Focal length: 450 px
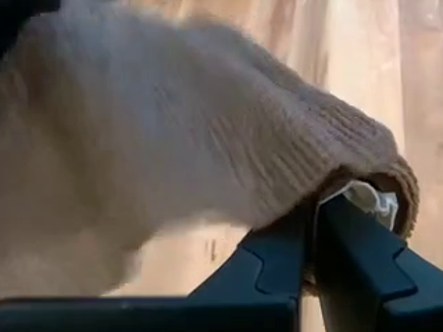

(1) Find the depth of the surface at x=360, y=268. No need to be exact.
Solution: 7 centimeters
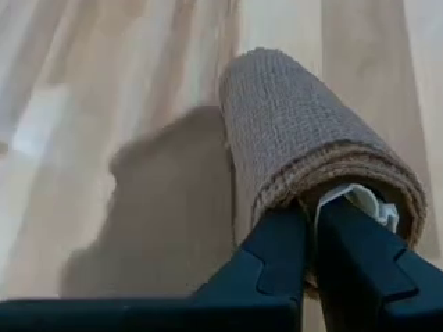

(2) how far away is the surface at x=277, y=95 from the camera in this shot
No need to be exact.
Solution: 13 centimeters
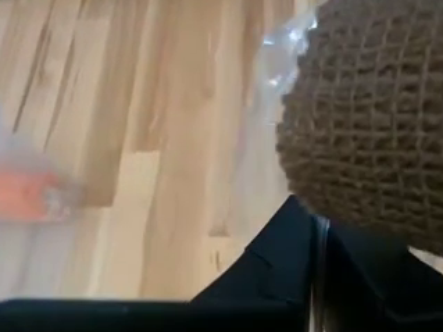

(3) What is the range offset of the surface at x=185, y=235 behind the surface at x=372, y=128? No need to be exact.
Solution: 32 centimeters
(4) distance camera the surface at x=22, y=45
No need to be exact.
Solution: 52 centimeters
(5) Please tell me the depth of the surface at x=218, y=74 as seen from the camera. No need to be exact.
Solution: 43 centimeters
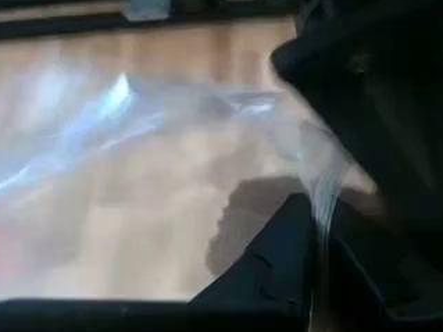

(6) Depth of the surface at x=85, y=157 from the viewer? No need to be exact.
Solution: 46 centimeters
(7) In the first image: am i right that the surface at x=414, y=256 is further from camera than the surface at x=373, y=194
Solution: No
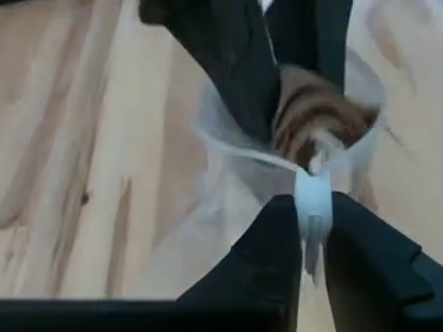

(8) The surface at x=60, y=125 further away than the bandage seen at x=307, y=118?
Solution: Yes
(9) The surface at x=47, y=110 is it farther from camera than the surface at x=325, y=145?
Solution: Yes
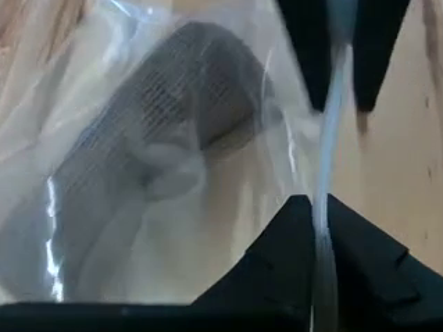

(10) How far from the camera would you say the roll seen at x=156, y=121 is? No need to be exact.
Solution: 19 centimeters
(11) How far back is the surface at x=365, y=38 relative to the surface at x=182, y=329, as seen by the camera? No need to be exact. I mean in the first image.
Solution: 29 centimeters
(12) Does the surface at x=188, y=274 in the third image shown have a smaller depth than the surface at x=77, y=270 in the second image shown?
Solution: No
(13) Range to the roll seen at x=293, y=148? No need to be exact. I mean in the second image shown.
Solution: 10 centimeters
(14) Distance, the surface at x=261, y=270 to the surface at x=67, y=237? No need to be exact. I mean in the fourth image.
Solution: 39 centimeters
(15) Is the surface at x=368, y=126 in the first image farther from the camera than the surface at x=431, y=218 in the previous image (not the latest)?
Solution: No
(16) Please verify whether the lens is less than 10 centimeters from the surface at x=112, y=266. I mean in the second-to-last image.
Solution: No
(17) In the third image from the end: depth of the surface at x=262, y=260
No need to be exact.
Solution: 7 centimeters
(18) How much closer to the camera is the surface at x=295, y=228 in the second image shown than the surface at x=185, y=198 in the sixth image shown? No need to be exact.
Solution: 10 centimeters
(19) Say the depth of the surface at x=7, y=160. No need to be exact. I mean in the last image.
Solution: 21 centimeters
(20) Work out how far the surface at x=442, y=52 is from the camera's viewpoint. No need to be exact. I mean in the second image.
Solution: 20 centimeters
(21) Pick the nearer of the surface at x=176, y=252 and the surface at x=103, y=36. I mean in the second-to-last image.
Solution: The surface at x=176, y=252
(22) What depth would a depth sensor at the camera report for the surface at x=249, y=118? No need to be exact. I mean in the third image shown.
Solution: 41 centimeters
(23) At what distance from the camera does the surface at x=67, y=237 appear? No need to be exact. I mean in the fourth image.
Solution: 42 centimeters
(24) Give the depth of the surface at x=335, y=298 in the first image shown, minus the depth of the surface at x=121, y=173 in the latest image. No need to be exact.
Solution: -11 centimeters
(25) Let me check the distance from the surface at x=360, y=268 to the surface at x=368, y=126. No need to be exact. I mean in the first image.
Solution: 5 centimeters
